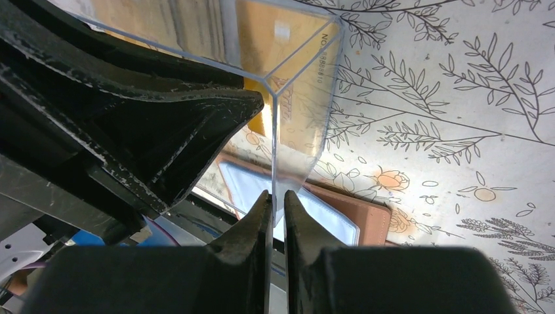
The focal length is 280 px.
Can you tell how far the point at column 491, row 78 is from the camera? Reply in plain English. The depth is 11 centimetres.
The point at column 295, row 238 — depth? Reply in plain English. Looks like 8 centimetres.
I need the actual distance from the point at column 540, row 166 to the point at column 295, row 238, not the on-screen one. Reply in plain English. Straight line: 12 centimetres.
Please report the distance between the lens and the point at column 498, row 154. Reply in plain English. Depth: 13 centimetres.
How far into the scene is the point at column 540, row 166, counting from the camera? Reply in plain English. Around 12 centimetres.
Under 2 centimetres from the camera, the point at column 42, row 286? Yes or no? no
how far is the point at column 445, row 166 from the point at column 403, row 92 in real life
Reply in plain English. Just about 5 centimetres.
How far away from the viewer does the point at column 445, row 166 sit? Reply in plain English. Depth: 14 centimetres.
